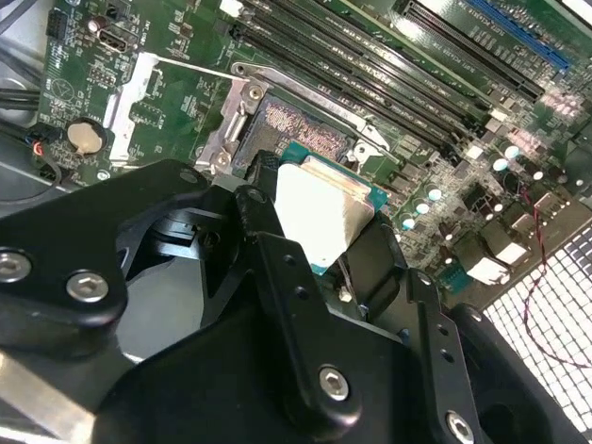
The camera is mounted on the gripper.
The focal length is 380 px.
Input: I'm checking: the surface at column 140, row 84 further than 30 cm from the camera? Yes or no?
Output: no
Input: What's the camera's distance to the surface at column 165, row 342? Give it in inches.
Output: 7.9 in
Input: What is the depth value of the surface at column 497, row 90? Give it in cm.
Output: 20.2 cm
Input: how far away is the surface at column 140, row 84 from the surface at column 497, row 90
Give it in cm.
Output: 18.2 cm
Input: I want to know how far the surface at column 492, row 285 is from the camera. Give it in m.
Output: 0.255 m
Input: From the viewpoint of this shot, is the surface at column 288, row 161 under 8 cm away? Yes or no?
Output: no
